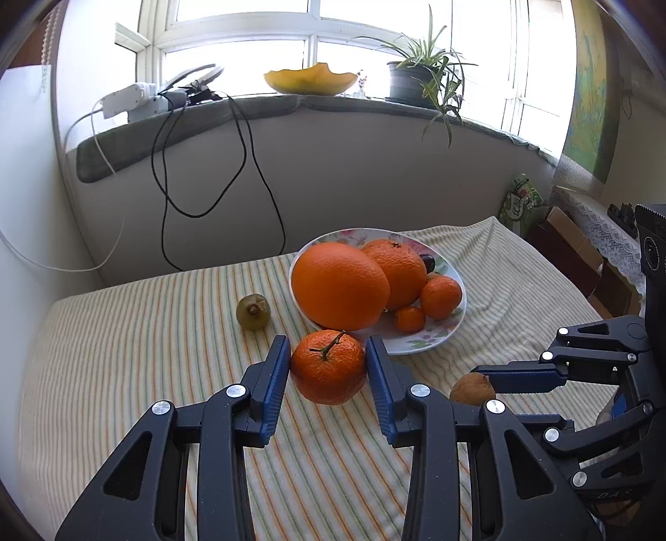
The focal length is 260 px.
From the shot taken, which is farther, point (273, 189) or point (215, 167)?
point (273, 189)

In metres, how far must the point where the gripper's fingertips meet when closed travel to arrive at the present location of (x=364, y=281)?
0.057

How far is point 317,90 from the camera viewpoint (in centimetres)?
37.1

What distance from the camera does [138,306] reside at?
23.3 centimetres

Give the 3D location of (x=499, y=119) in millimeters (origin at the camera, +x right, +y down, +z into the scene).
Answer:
(1293, -1194, 1335)

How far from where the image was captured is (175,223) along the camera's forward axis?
403 mm

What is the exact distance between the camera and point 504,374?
0.105m

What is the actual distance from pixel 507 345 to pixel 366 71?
4.098ft

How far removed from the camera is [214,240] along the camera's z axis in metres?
0.458

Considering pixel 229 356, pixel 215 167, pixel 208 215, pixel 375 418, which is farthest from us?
pixel 208 215

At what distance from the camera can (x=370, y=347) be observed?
0.108m

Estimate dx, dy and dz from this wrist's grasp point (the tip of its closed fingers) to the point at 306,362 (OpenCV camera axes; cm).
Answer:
(-0.9, 0.3, -2.3)

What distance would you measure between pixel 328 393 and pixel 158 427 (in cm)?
7.2

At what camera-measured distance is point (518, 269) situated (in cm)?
32.1

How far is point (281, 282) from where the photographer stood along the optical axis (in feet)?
0.909

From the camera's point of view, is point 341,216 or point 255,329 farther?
point 341,216

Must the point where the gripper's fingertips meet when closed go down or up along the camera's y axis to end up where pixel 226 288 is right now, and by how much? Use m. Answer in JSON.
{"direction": "up", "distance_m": 0.023}

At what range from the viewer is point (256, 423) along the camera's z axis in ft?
0.223

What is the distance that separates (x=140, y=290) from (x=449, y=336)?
13.14 inches

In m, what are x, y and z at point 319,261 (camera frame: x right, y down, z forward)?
(-0.006, -0.011, 0.176)

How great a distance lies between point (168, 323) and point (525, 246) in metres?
0.543

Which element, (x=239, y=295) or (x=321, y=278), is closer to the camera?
(x=321, y=278)

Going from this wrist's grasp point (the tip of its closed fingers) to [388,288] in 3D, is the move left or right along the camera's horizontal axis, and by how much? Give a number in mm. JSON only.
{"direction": "right", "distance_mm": 44}

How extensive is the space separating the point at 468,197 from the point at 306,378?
28.83 inches

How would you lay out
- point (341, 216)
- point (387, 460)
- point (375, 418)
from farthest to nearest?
point (341, 216) > point (375, 418) > point (387, 460)

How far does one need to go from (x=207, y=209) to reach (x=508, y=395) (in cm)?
50.7

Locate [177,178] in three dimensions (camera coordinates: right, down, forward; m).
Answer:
(-0.256, -0.167, 0.355)
